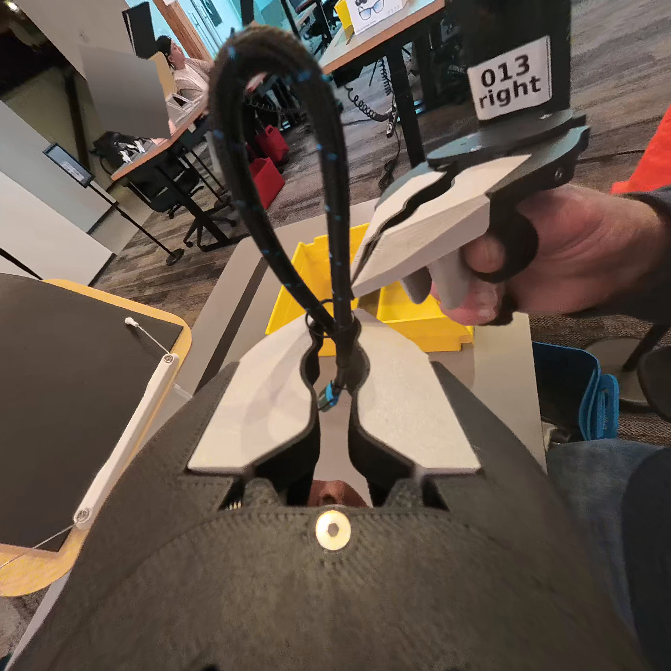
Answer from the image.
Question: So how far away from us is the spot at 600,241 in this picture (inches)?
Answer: About 5.8 in.

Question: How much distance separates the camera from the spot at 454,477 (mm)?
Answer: About 61 mm.

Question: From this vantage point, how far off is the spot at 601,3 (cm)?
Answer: About 204.4 cm.

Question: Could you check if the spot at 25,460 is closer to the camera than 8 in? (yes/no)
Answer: No.

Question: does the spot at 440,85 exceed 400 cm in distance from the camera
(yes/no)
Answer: No.

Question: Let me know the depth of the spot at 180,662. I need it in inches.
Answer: About 1.4 in.

